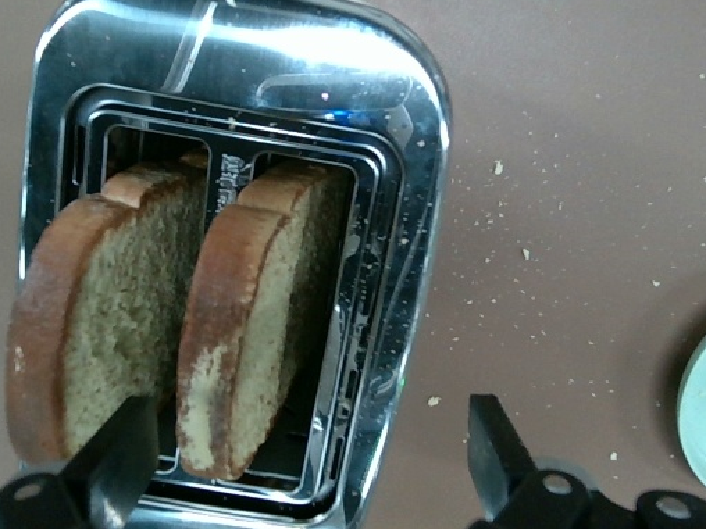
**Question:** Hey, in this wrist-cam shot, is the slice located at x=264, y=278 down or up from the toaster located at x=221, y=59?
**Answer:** Down.

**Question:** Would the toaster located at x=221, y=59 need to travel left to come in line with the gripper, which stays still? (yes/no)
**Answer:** No.

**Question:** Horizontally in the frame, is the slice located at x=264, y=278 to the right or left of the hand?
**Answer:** Left.

